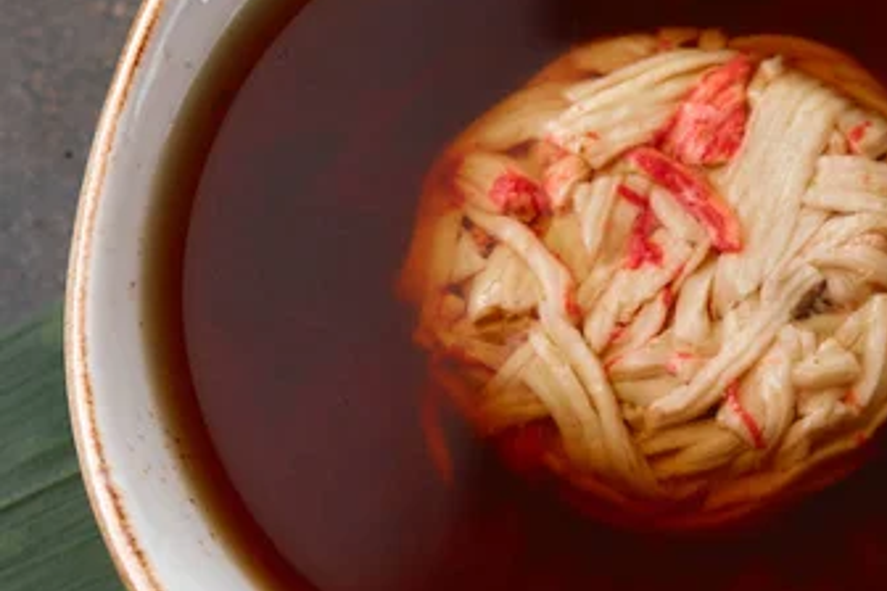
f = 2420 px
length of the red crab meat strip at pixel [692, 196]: 1.7 centimeters.
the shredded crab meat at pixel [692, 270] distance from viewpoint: 29.1 centimeters.
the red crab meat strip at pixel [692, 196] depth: 29.3 centimeters.
